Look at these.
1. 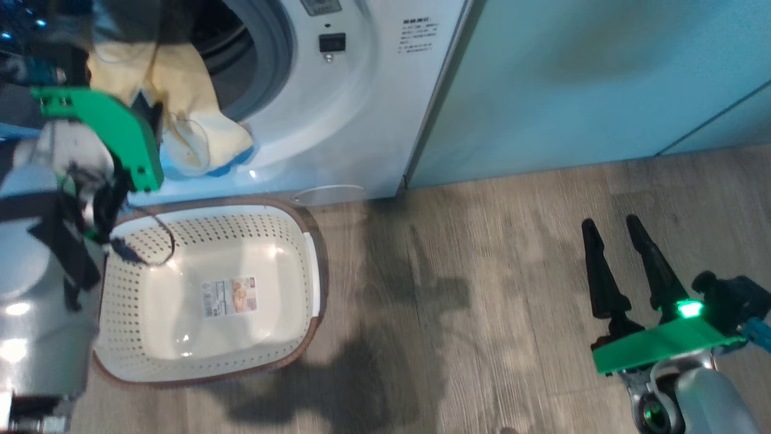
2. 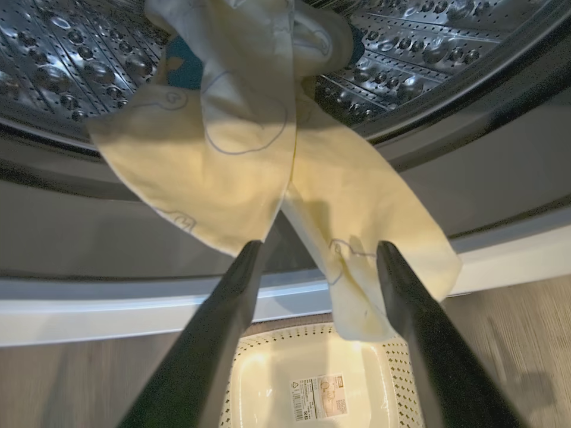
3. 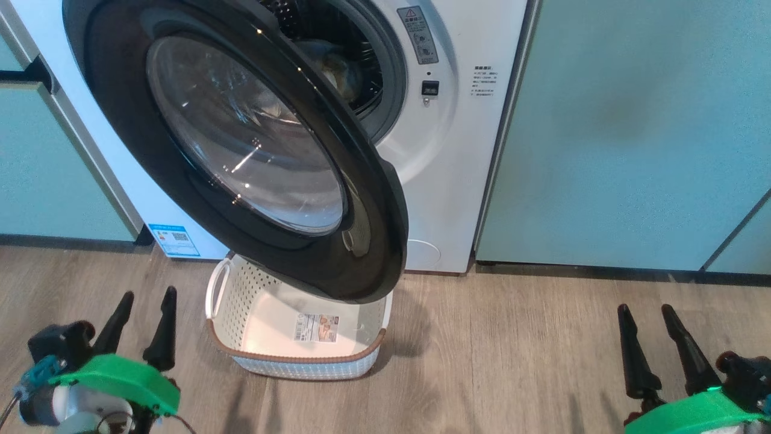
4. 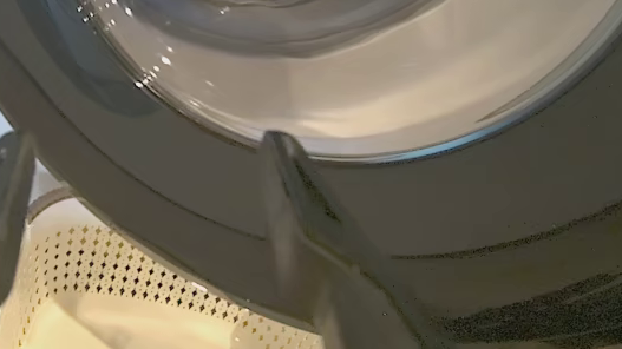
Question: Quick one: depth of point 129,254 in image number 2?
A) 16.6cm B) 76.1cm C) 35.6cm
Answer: A) 16.6cm

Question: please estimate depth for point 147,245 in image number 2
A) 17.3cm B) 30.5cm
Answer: A) 17.3cm

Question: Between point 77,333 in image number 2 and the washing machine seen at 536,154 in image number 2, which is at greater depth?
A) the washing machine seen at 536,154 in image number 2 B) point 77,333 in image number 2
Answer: B) point 77,333 in image number 2

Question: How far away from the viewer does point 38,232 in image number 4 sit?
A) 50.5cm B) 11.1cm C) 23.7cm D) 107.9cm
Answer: A) 50.5cm

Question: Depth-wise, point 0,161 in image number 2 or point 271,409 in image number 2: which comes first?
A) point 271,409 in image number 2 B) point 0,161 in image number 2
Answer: B) point 0,161 in image number 2

